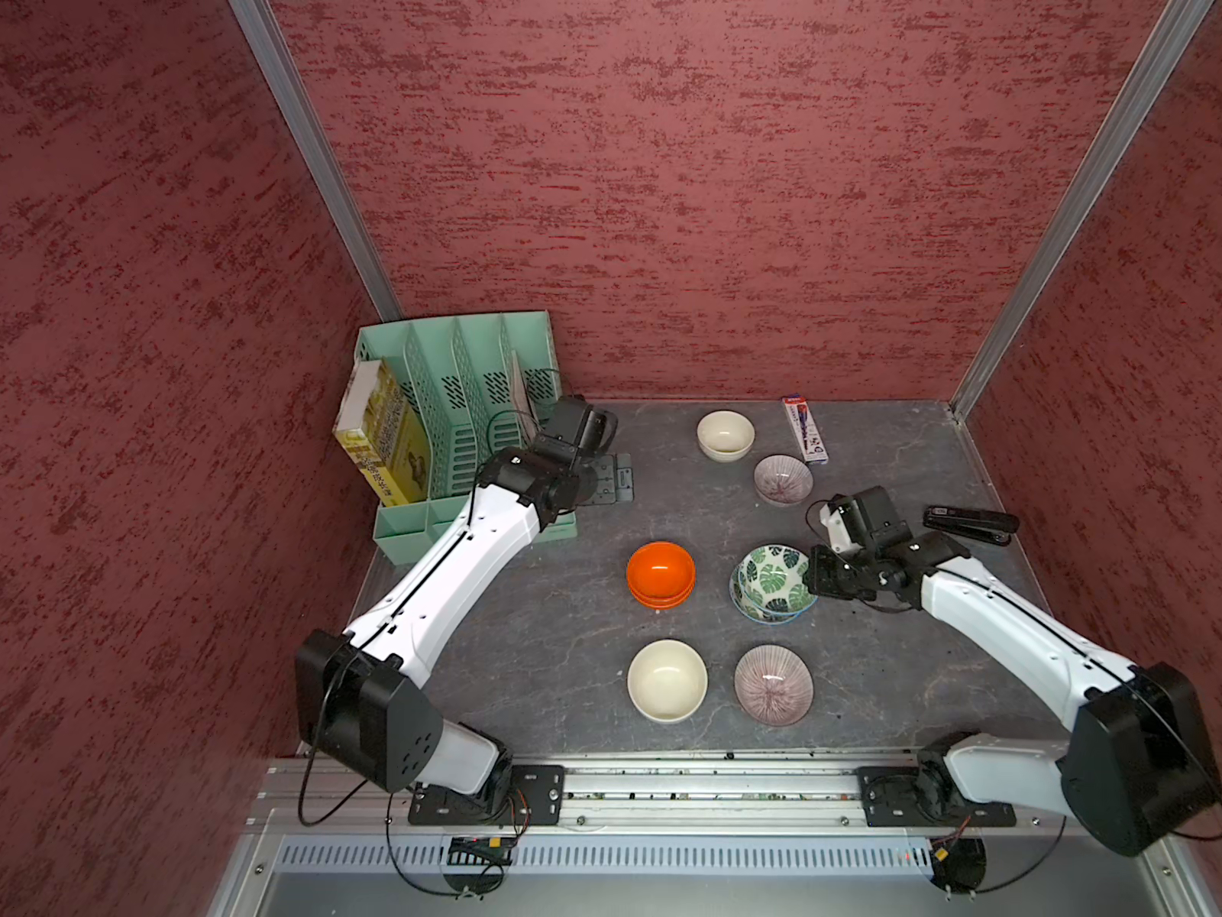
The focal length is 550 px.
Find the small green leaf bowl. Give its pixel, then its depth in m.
(769, 585), 0.879 m
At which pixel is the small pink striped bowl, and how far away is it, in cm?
(779, 480), 108.4 cm
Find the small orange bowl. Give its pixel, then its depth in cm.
(660, 574), 95.4 cm
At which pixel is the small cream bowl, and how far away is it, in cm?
(724, 435), 112.9 cm
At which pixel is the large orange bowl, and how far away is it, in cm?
(654, 586), 90.8 cm
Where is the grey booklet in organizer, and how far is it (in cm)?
(528, 422), 104.3 cm
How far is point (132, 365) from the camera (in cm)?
57.3
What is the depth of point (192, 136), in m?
0.641
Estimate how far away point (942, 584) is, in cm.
56.4
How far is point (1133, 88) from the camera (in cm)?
77.6
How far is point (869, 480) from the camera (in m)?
1.110
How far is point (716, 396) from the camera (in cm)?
126.5
